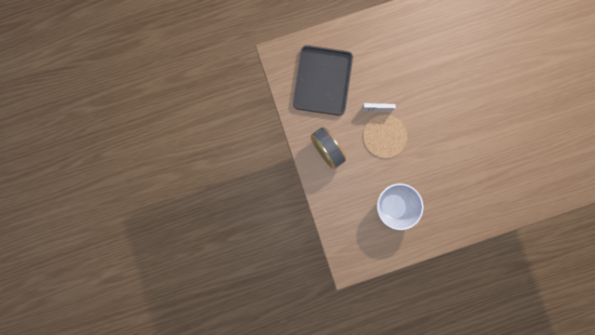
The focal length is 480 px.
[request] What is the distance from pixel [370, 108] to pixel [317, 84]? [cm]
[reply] 12.7 cm
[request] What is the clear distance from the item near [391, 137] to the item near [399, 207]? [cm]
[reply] 7.0 cm
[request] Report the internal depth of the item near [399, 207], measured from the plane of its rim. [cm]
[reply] 6.5 cm
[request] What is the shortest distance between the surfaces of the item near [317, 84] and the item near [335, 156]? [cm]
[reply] 4.1 cm
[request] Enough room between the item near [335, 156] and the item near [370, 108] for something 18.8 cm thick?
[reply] no
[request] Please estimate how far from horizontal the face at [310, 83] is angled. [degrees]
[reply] 0°
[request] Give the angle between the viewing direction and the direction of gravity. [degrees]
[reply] 5°
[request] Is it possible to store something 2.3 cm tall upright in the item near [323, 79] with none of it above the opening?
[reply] no
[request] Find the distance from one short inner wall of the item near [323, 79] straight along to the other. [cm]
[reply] 13.1 cm
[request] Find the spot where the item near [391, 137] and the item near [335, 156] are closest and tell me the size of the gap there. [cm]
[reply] 5.7 cm
